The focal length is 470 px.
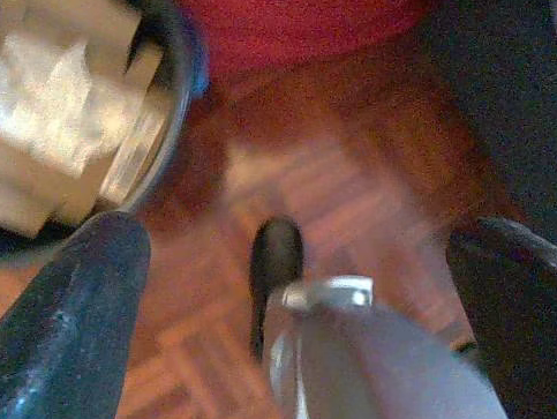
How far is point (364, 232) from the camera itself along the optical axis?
645mm

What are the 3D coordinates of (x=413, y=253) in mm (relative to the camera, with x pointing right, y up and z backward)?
(183, -61, -643)

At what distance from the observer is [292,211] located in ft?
2.11

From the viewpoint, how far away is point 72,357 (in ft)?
0.20

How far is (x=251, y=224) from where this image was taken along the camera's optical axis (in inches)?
25.26

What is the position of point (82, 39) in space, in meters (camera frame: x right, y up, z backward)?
(-0.193, 0.166, -0.453)

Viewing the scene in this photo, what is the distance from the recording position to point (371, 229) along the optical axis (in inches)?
25.39

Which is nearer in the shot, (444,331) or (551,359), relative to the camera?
(551,359)

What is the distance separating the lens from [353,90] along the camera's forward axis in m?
0.65

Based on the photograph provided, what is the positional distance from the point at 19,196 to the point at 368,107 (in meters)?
0.45

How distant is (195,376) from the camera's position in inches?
24.84

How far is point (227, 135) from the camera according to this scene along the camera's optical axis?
646 millimetres

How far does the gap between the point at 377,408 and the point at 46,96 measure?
1.520 ft

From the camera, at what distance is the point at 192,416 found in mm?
628

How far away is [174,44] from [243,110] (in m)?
0.25

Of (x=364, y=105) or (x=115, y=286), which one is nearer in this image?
(x=115, y=286)

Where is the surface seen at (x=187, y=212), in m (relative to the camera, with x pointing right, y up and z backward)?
(-0.127, -0.006, -0.640)

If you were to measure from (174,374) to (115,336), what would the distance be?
603 mm

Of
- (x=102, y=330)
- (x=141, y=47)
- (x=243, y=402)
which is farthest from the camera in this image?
(x=243, y=402)

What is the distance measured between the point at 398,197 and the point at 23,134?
467 millimetres

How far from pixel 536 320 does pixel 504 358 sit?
1.2cm

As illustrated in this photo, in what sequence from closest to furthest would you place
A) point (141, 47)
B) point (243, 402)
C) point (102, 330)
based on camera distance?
point (102, 330), point (141, 47), point (243, 402)

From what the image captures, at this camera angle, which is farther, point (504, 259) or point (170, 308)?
point (170, 308)
